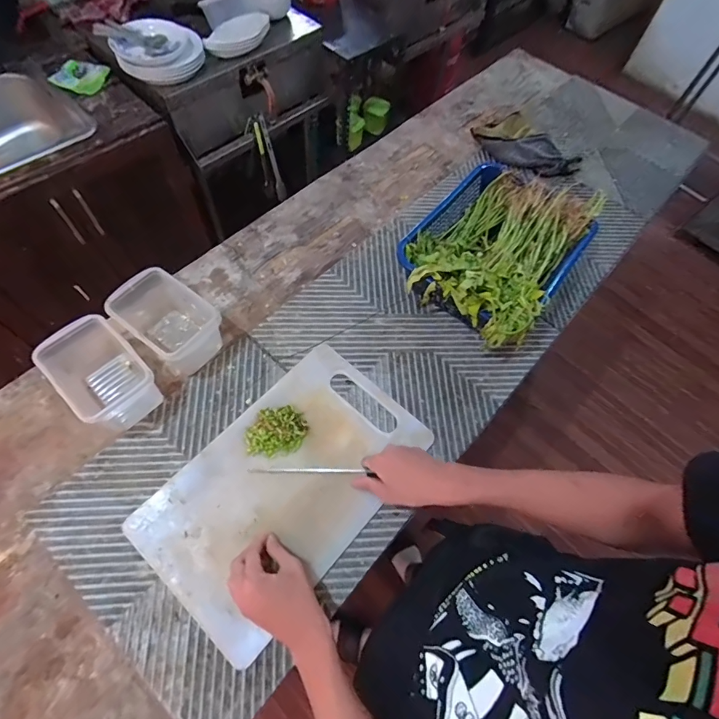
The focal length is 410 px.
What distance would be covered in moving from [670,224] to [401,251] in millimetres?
2210

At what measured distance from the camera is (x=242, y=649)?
51.0 centimetres

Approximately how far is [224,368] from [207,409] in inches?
2.91

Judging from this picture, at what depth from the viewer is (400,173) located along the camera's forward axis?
0.92 metres

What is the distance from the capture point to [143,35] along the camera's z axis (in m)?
1.08

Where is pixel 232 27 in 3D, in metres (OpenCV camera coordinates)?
(-0.355, -0.932, 1.155)

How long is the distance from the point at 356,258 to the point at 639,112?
2.821ft

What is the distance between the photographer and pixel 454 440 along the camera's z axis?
65.0 cm

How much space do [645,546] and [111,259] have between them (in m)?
1.43

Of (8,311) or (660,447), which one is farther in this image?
(660,447)

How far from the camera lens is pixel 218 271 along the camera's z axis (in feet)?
2.52

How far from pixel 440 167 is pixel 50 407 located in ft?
2.90

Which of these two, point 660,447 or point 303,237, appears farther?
point 660,447

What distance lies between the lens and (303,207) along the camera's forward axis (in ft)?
2.79

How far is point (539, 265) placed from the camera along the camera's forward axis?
71.3 cm

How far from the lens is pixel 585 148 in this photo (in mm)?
989

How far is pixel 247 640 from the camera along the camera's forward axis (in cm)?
51.5

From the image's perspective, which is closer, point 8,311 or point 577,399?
point 8,311

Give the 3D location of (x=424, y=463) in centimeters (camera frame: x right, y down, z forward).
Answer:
(8.6, 13.7, 54.4)

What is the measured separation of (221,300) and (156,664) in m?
0.54

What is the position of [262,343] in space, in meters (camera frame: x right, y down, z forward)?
(-0.165, -0.027, 0.700)

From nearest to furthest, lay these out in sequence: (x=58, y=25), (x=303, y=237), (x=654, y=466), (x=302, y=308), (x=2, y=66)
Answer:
(x=302, y=308)
(x=303, y=237)
(x=2, y=66)
(x=58, y=25)
(x=654, y=466)

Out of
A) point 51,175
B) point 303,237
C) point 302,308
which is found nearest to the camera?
point 302,308
